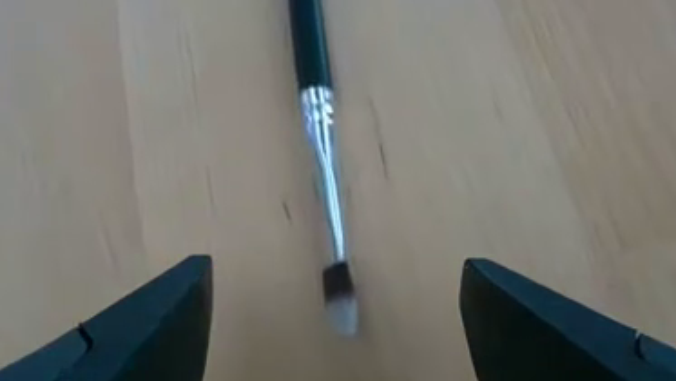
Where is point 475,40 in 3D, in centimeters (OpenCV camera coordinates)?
(3.2, -3.5, 14.2)

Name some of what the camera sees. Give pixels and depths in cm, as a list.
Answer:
- thin dark-handled paintbrush (307,11): 14.2 cm

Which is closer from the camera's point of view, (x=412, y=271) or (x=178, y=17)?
(x=412, y=271)

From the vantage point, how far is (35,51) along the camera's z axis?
0.485ft

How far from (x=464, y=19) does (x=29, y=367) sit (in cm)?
12.0

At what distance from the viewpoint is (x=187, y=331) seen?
0.086 meters

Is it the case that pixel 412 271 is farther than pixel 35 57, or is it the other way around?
pixel 35 57

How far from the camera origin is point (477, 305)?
0.102m

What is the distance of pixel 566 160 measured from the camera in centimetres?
13.2

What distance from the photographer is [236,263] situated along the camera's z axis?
0.128 metres

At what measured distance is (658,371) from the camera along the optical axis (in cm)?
6.9

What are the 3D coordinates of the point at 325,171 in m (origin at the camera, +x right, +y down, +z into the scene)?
(-0.003, -0.004, 0.132)

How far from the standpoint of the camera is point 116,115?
14.1cm

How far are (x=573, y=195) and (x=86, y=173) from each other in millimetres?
111

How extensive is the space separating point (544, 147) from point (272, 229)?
6.2cm

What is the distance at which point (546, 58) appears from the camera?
0.456ft

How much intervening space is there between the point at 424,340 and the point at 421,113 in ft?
0.165
